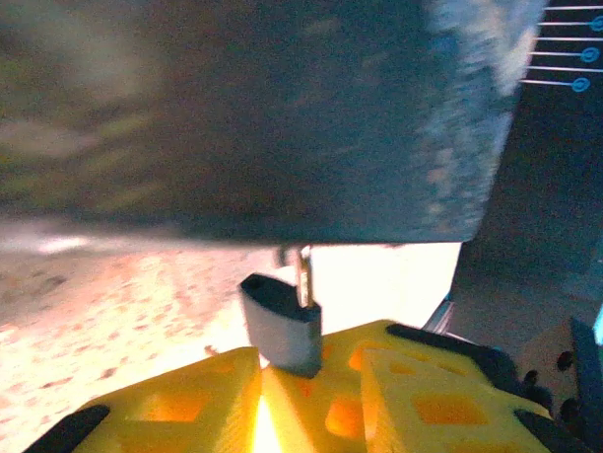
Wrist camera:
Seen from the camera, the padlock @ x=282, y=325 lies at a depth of 0.099 m.
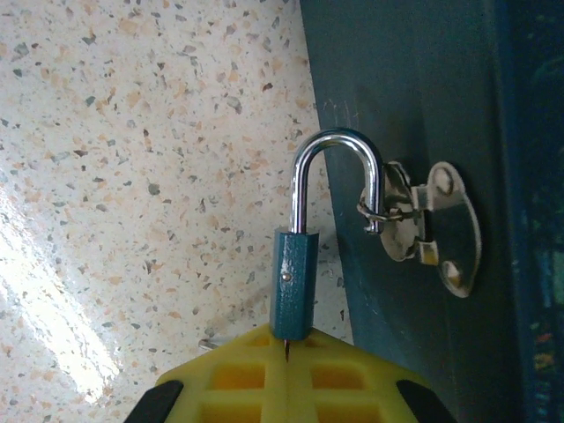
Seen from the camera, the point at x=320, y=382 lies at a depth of 0.072 m.
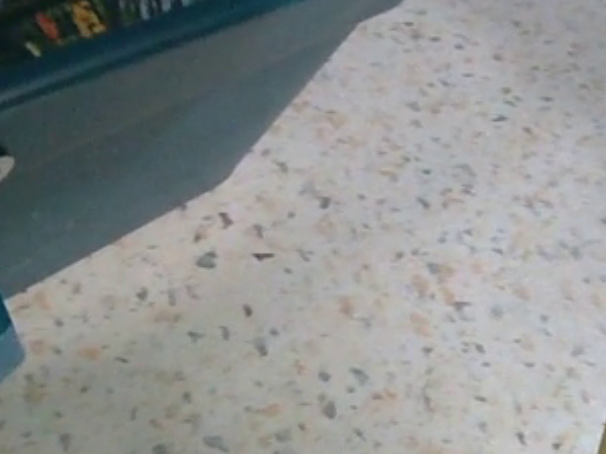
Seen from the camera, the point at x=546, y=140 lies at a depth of 0.213 m.
